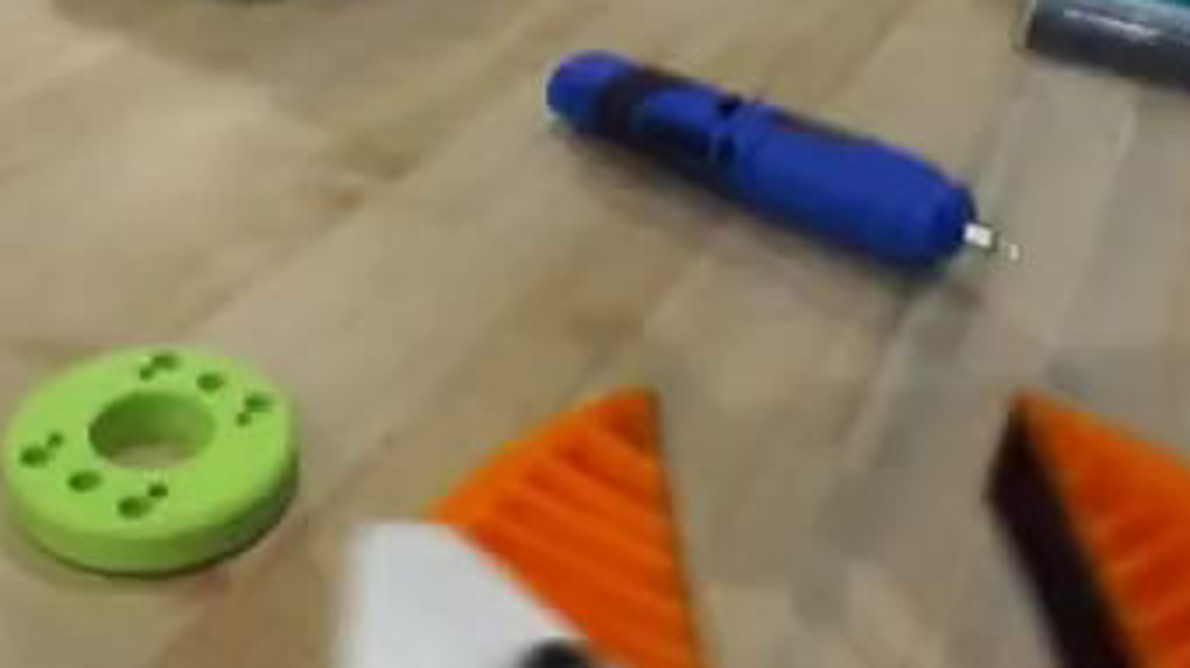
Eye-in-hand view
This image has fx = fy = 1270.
Operator: how wide the blue screwdriver near (761, 155) is (centimeters)? No need to be exact. Say it as you would aloud.
Robot: Five centimetres.
Operator: Sanity check: how long is the blue screwdriver near (761, 155) really (centimeters)? No need to be exact. Say it as you would aloud.
Robot: Twenty-two centimetres.
Operator: Tell me the distance from the viewpoint to the blue screwdriver near (761, 155). I need it in centimeters. No need to be exact. Say it as you would aloud.
Robot: Fifty-five centimetres.
